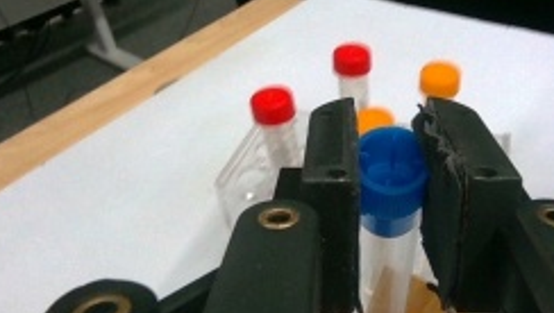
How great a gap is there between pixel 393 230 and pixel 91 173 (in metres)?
0.369

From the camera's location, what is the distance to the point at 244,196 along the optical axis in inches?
10.88

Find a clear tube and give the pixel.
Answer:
(384, 289)

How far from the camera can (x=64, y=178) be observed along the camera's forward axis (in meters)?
0.423

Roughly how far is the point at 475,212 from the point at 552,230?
1.2 cm

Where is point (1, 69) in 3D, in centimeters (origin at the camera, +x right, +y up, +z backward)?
(-102.3, 33.3, -197.8)

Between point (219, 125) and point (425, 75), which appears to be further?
point (219, 125)

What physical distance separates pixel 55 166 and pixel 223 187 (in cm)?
21.9

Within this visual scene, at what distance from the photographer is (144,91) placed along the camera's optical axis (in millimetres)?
543

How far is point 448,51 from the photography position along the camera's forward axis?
483 millimetres

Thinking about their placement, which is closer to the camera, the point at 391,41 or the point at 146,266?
the point at 146,266

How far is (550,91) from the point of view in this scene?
0.406m

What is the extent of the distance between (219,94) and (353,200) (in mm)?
424

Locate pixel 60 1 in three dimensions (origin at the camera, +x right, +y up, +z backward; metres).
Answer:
(-0.726, 0.530, -1.747)

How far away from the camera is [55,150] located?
48.5 centimetres

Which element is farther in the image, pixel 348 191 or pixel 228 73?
pixel 228 73

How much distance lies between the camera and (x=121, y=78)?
0.574 m

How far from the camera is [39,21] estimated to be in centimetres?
216.2
